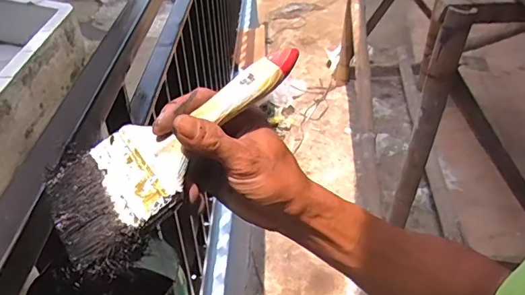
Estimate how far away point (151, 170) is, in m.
0.31
